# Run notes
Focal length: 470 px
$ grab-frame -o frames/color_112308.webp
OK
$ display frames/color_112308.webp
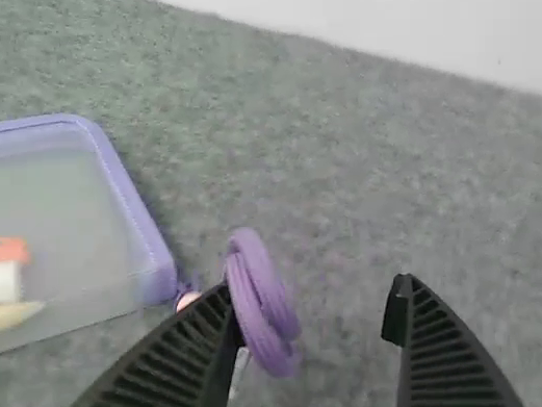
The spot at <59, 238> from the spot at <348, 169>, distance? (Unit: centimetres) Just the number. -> 20.0
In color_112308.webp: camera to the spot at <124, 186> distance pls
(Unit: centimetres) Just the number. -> 29.2
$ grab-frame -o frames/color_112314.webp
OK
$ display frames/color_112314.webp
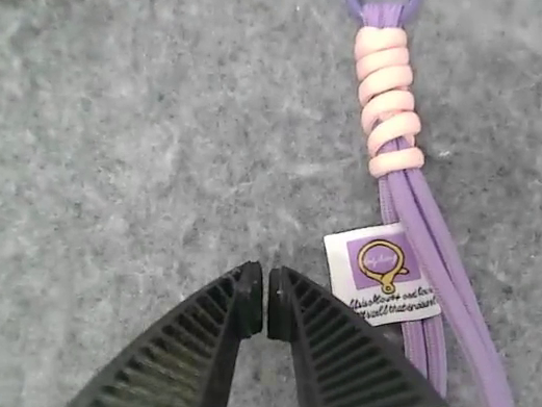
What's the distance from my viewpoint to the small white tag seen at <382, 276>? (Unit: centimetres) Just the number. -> 13.4
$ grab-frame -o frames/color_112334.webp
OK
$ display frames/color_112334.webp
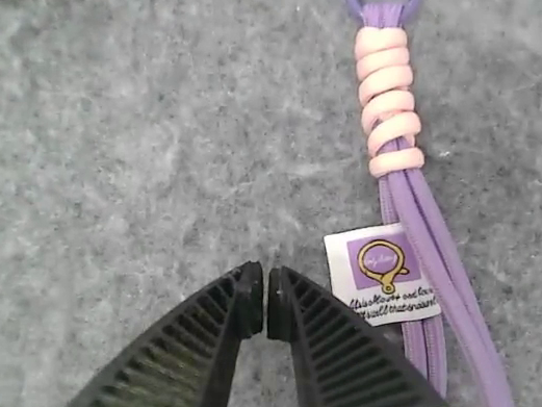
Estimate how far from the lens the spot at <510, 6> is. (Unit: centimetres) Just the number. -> 15.1
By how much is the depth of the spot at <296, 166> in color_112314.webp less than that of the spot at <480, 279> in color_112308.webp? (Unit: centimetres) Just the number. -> 16.9
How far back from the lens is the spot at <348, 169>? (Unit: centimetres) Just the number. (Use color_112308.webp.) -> 35.3
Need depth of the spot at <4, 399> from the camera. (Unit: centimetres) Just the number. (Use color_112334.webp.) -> 12.8
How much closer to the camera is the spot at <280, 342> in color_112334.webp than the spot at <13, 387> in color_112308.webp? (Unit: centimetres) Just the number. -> 7.9
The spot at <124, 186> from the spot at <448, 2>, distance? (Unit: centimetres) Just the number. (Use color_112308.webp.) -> 35.8
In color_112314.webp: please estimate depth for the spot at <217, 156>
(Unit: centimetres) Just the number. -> 13.9
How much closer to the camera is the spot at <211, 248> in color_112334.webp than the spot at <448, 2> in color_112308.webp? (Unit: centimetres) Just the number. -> 31.4
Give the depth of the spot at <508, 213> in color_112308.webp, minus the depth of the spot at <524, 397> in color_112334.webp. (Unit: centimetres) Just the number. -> 22.4
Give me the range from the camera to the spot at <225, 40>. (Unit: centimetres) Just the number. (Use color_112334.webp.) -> 14.3
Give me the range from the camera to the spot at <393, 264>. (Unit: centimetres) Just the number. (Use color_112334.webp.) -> 13.5
